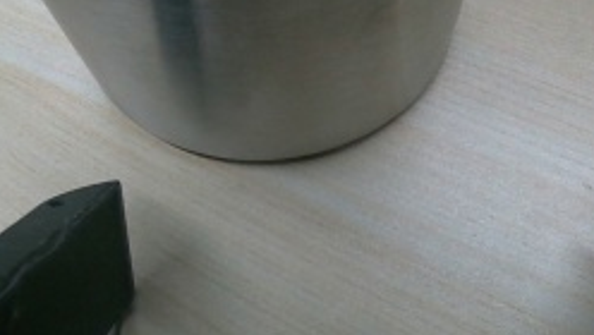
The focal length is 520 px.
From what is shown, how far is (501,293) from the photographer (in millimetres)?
95

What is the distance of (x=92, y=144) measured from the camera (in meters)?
0.12

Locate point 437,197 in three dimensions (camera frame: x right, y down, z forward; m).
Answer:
(0.029, 0.006, 0.104)

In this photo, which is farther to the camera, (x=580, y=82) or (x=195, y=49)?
(x=580, y=82)

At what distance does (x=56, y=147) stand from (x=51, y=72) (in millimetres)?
21

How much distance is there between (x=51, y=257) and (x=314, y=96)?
0.05 meters

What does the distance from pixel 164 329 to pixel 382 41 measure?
0.07 m

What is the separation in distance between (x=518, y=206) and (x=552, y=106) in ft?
0.09

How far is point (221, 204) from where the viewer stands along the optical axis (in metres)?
0.11

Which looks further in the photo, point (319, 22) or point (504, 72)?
point (504, 72)

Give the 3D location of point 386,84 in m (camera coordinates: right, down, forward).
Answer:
(0.018, -0.016, 0.100)

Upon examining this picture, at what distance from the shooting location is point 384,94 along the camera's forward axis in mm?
102

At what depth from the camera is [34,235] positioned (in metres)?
0.07

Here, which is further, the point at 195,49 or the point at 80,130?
the point at 80,130

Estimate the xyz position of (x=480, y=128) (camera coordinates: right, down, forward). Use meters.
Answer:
(0.040, -0.009, 0.111)

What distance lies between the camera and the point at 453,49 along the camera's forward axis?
0.12m

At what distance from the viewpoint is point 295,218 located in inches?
4.13

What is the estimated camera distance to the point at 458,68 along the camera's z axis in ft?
0.39

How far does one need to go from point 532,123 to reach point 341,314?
5.9 cm

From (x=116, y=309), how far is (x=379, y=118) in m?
0.06

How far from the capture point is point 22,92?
124 mm
